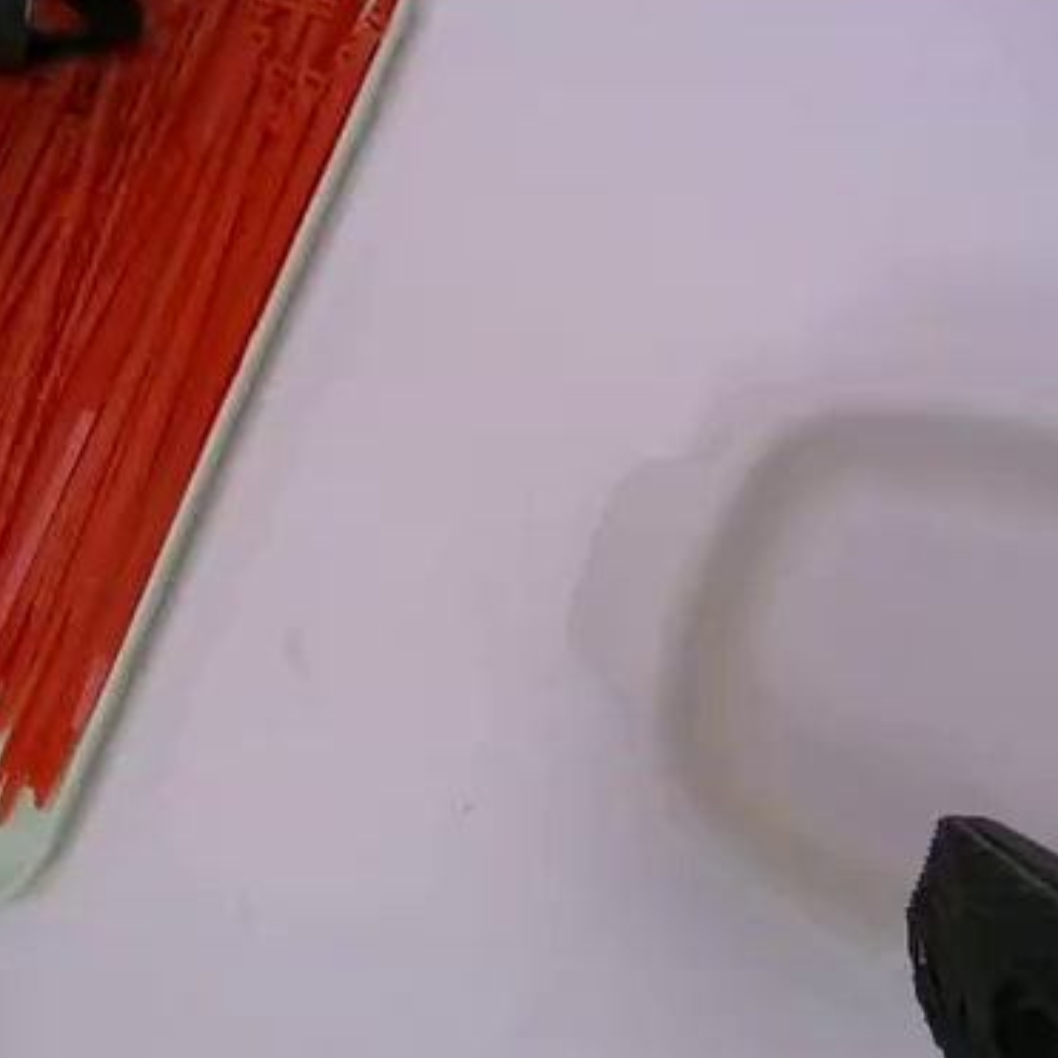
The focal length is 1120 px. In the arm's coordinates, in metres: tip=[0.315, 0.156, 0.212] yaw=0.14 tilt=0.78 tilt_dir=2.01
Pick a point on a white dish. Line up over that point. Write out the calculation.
White dish: pixel (979, 643)
Spot straight below the gripper: (639, 828)
Error right in the picture ≈ 0.096 m
Error up in the picture ≈ 0.048 m
Picture right, in the arm's axes = (cos(yaw), sin(yaw)) = (cos(0.14), sin(0.14)) = (0.990, 0.140)
Picture up, in the arm's axes = (-sin(yaw), cos(yaw)) = (-0.140, 0.990)
Move = error right × picture right + error up × picture up = 0.096 × (0.990, 0.140) + 0.048 × (-0.140, 0.990) = (0.088, 0.061) m
Goal = tip + move = (0.315, 0.156) + (0.088, 0.061) = (0.403, 0.217) m
Length of the move = √(0.088² + 0.061²) = 0.107 m
Already lined up (within 0.02 m)? 0.107 ≥ 0.02, so no
